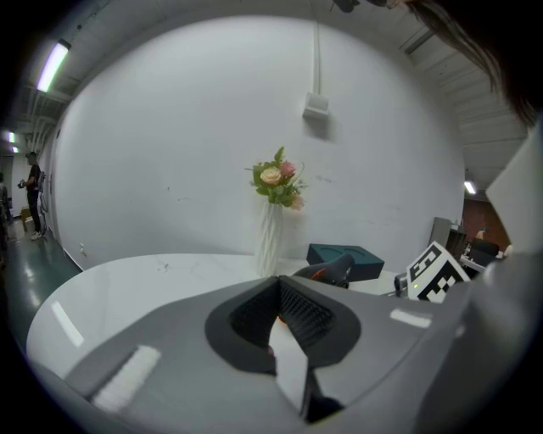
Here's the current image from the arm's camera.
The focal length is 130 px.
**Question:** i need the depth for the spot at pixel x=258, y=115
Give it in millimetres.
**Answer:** 386 millimetres

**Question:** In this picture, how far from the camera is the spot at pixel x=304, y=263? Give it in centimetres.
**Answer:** 45.1 centimetres

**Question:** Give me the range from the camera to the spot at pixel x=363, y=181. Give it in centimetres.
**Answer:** 44.0 centimetres

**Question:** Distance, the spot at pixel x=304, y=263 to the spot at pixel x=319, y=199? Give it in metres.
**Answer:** 0.240 metres

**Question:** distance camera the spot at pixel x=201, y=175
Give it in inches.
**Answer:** 16.3 inches

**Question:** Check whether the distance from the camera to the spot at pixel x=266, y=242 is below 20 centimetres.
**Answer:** No

